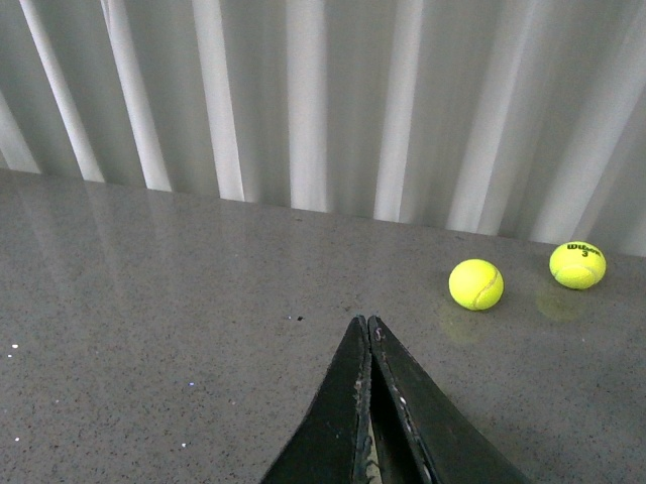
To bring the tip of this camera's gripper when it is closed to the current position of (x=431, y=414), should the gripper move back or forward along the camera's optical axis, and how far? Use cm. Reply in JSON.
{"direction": "back", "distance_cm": 3.5}

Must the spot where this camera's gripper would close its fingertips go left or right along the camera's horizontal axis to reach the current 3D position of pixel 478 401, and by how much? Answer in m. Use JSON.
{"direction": "right", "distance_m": 0.153}

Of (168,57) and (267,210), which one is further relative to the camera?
(267,210)

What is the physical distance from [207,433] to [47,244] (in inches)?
17.96

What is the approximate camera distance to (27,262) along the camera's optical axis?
1.947 feet

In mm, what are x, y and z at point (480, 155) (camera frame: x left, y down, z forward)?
(-249, -145, 631)

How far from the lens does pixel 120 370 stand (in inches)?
17.09

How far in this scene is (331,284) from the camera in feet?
1.877

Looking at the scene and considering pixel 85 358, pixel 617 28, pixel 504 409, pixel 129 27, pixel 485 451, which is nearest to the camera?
pixel 485 451

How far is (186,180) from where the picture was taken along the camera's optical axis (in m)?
0.788

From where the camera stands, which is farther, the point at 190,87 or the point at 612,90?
the point at 190,87

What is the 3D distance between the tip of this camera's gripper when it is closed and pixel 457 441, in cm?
4.2

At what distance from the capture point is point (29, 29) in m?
0.670

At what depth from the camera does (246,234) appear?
0.681 metres

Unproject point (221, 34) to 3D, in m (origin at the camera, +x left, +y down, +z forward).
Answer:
(0.152, -0.322, 0.604)

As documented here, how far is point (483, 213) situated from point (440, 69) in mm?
248

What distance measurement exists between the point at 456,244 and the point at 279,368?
386 mm

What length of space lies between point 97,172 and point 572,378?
0.886m

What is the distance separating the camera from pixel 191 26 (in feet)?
2.013

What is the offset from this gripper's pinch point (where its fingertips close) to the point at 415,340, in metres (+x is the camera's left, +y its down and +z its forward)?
(-0.103, 0.090, 0.384)

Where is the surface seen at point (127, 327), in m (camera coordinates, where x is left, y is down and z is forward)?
(0.238, 0.097, 0.489)

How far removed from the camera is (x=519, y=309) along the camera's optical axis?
542 mm

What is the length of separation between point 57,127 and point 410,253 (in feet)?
2.372

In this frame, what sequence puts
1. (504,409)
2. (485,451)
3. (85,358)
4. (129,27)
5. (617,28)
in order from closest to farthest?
1. (485,451)
2. (504,409)
3. (85,358)
4. (617,28)
5. (129,27)

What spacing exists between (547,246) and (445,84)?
32.7 cm

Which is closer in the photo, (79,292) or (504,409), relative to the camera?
(504,409)

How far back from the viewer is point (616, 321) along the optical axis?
527 millimetres
